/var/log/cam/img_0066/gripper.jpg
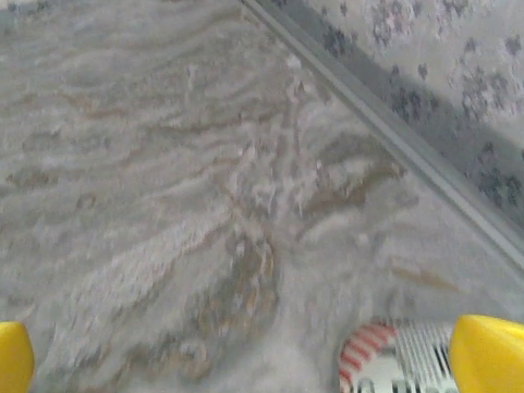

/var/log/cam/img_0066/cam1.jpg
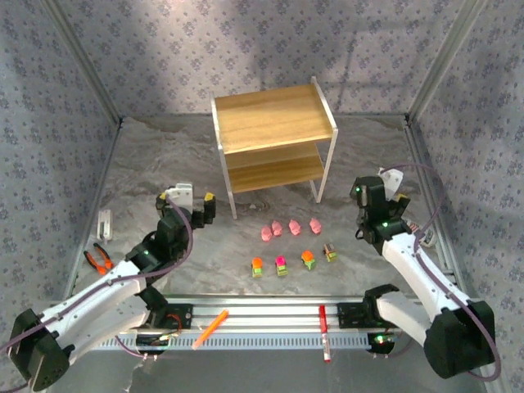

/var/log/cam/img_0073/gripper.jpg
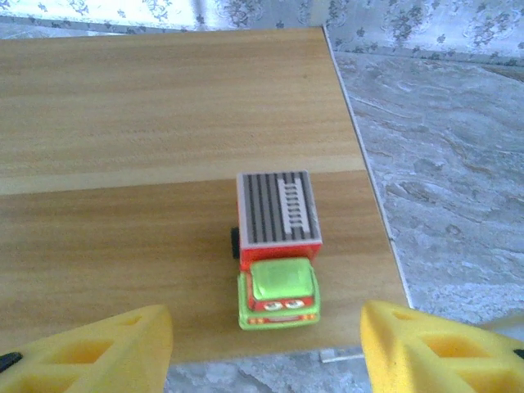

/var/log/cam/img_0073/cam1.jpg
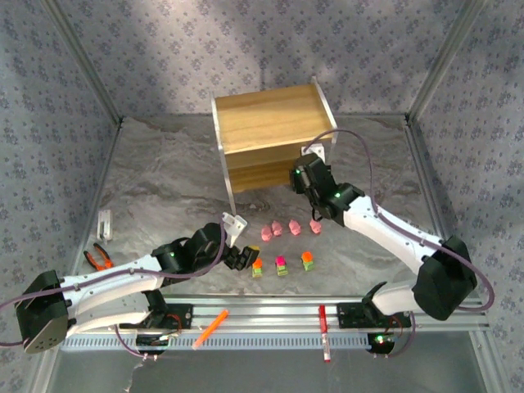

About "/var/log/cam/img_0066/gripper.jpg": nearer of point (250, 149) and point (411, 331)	point (411, 331)
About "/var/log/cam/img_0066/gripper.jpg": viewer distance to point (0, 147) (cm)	33.2
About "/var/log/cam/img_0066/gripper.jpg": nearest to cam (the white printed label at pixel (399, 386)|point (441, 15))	white printed label at pixel (399, 386)
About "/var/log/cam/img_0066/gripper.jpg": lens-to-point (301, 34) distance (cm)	50.5
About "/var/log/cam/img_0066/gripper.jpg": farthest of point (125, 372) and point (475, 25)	point (475, 25)
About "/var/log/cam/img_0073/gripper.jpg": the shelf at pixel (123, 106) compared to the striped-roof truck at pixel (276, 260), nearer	striped-roof truck
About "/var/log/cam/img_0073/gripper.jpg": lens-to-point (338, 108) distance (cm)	18.1
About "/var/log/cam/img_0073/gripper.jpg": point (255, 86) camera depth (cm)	18.6
